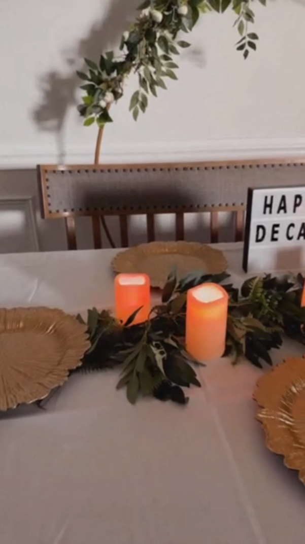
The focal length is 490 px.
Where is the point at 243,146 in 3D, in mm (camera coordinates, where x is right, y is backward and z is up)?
(303, -1632, 419)

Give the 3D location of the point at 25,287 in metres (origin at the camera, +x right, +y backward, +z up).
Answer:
(-0.26, -0.99, -0.03)

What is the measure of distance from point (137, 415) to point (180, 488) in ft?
0.42

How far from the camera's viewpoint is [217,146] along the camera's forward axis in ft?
5.33

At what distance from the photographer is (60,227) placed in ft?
5.63

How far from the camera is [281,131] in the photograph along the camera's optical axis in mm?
1633

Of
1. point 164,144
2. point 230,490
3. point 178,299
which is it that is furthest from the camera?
point 164,144

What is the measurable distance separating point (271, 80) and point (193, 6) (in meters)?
0.44

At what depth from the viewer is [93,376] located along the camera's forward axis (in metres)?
0.73

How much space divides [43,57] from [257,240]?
921mm

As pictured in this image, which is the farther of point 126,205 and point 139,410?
point 126,205

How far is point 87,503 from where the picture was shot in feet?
1.76

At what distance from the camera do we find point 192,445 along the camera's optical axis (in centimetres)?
61

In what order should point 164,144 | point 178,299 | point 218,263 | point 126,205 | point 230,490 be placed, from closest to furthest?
point 230,490, point 178,299, point 218,263, point 126,205, point 164,144

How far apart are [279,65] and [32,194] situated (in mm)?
897

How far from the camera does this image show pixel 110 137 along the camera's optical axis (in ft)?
5.19

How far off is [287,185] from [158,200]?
0.47 metres

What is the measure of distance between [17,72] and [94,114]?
280mm

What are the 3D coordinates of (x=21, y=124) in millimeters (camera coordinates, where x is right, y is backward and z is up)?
(-414, -1540, 466)

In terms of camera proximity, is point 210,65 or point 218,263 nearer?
point 218,263

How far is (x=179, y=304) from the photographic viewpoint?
812 mm

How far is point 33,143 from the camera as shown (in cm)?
157
